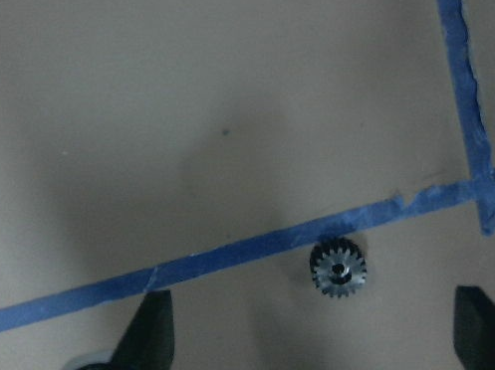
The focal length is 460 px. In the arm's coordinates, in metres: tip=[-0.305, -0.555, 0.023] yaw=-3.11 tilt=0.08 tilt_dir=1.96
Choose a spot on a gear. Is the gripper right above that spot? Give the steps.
Gear: at (337, 261)
Where the gripper would land: (303, 259)
Error right in the image ≈ 0.012 m
Error up in the image ≈ 0.004 m
Image right, in the arm's axes = (cos(yaw), sin(yaw)) = (cos(-3.11), sin(-3.11)) = (-1.000, -0.032)
Image up, in the arm's axes = (-sin(yaw), cos(yaw)) = (0.032, -1.000)
Move = error right × image right + error up × image up = 0.012 × (-1.000, -0.032) + 0.004 × (0.032, -1.000) = (-0.012, -0.004) m
New position = tip + move = (-0.305, -0.555) + (-0.012, -0.004) = (-0.317, -0.559) m
Distance to move = √((-0.012)² + (-0.004)²) = 0.013 m
Lined up (within 0.02 m)? 0.013 < 0.02, so yes
